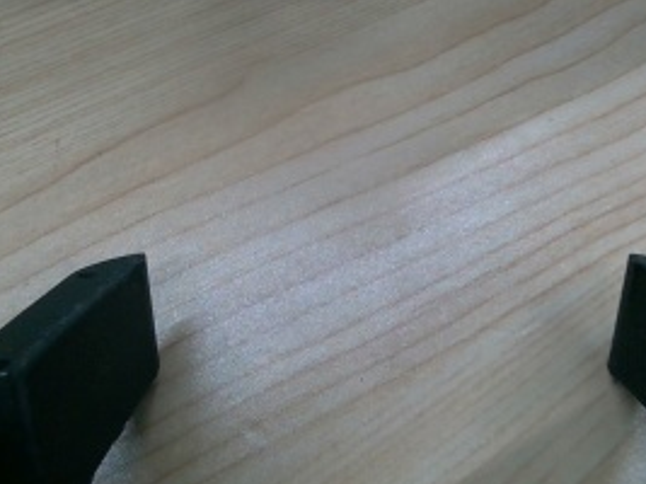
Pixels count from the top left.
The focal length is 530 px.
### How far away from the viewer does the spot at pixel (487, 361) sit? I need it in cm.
13.2

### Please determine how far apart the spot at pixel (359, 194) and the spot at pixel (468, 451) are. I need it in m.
0.076

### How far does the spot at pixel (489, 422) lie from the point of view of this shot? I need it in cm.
12.4

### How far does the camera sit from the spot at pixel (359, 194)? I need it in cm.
15.7

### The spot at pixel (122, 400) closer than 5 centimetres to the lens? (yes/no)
no

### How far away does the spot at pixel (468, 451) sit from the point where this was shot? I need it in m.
0.121

